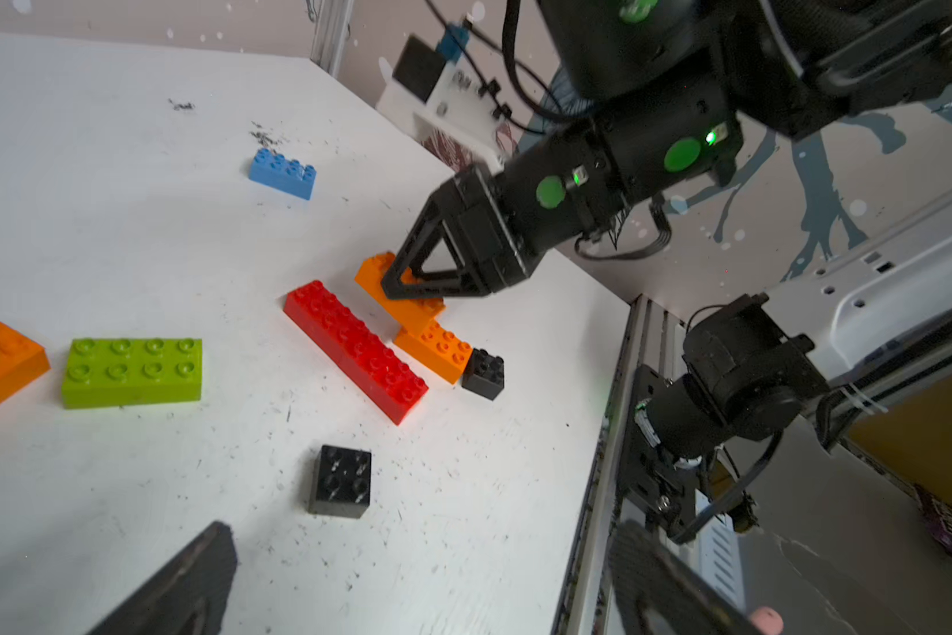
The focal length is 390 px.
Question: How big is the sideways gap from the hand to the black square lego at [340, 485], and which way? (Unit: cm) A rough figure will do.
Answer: Left 5cm

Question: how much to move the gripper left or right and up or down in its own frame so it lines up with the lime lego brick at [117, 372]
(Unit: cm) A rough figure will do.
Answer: Left 17cm, down 3cm

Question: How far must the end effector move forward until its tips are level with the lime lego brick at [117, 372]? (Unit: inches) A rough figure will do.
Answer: ~5in

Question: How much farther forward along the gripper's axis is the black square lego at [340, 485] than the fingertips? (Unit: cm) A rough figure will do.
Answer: ~9cm

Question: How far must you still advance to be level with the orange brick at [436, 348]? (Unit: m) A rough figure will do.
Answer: ~0.22m

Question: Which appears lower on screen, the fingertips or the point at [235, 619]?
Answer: The point at [235, 619]

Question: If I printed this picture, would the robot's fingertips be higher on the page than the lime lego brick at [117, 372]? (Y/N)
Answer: N

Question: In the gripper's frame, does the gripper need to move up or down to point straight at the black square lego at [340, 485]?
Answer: Down

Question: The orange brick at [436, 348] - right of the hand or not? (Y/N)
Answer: Y

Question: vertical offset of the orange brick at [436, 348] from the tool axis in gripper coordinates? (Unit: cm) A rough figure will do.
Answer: Down 8cm

